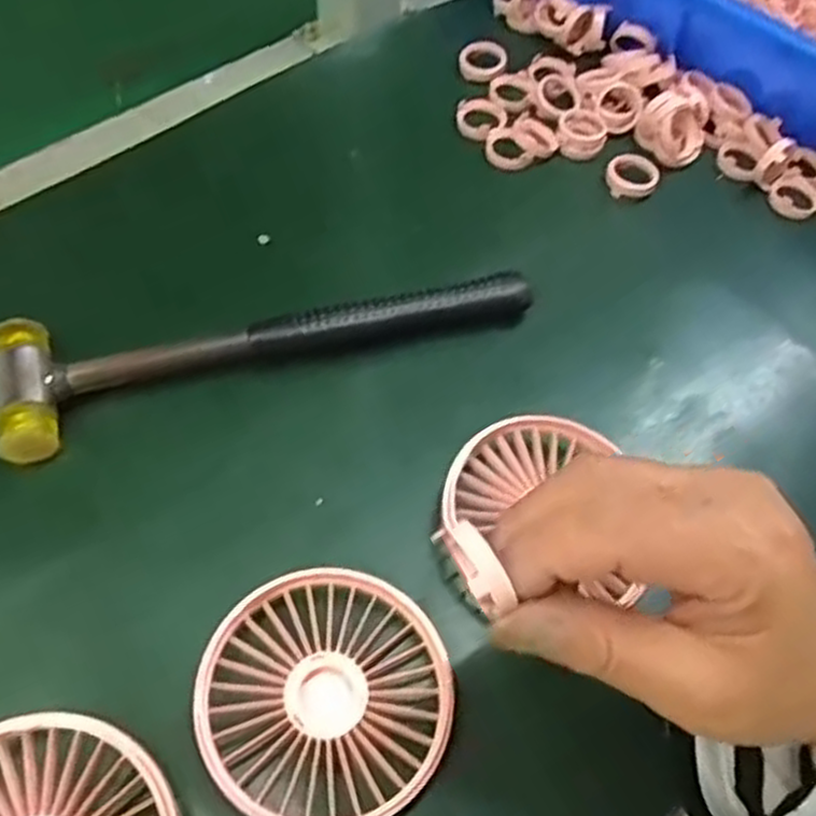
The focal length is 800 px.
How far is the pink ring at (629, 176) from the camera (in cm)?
44.1
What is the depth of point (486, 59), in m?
0.480
